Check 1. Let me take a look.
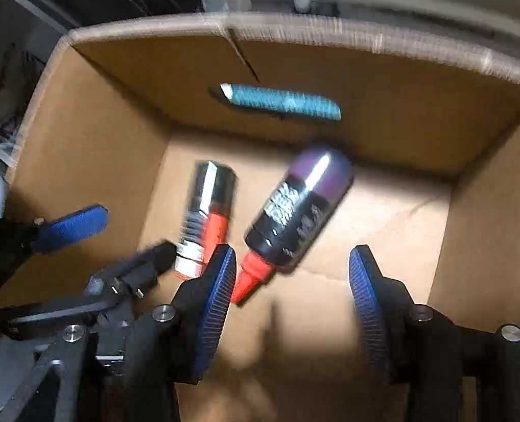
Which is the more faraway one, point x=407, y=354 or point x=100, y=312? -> Point x=100, y=312.
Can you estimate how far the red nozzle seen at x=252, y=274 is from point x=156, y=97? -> About 16.6 cm.
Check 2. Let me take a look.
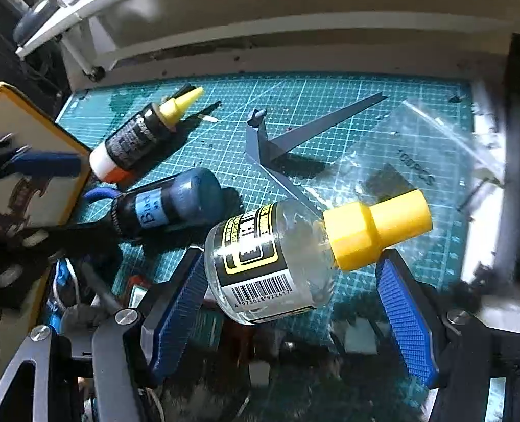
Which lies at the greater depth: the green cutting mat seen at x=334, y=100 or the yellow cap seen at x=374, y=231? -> The green cutting mat.
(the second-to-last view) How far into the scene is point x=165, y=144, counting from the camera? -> About 30.9 cm.
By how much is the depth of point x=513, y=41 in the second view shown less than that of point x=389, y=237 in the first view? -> 8.9 cm.
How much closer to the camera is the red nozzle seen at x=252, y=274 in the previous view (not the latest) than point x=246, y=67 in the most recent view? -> 5.7 cm.
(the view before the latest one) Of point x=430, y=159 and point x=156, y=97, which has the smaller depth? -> Point x=430, y=159.
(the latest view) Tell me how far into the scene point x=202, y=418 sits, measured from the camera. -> About 18.2 cm.
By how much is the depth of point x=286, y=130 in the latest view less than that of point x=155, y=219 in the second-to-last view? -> 6.4 cm.
